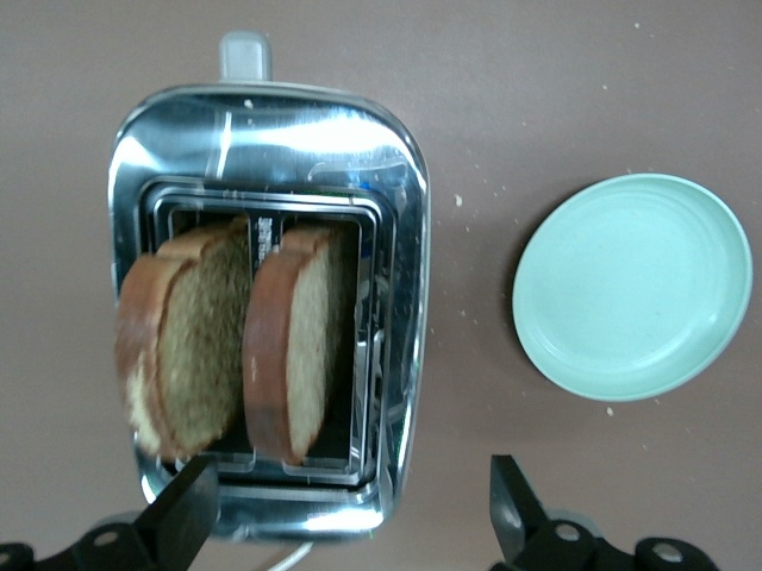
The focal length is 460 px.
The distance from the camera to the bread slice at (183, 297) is 0.196 metres.
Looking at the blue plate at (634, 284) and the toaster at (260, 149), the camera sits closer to the toaster.
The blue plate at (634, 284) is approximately 0.198 metres in width.
